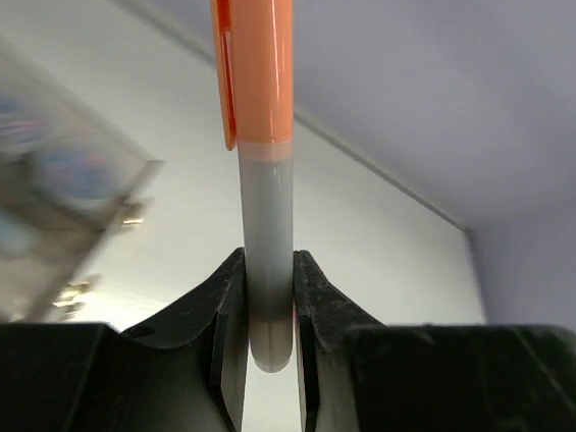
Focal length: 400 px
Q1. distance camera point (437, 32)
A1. 53.1 centimetres

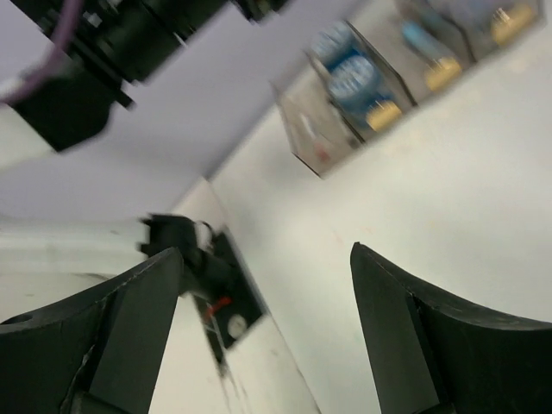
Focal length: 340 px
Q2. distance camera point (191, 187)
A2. 73.0 centimetres

